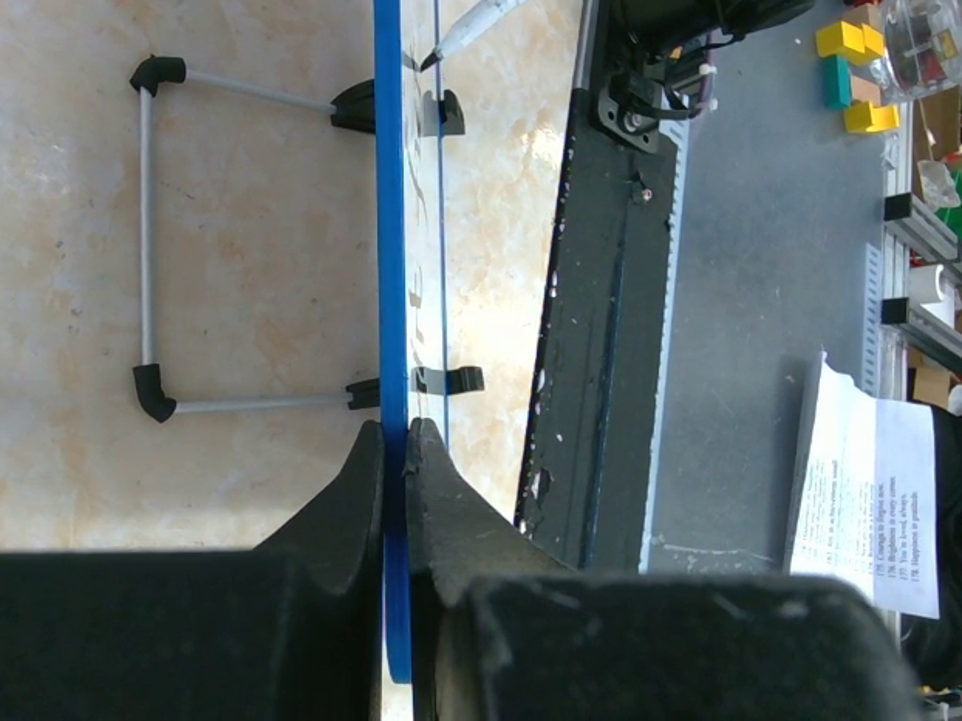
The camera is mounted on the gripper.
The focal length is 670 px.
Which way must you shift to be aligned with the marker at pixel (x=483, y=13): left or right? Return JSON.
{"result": "right"}
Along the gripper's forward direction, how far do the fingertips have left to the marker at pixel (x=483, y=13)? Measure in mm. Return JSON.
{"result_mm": 133}
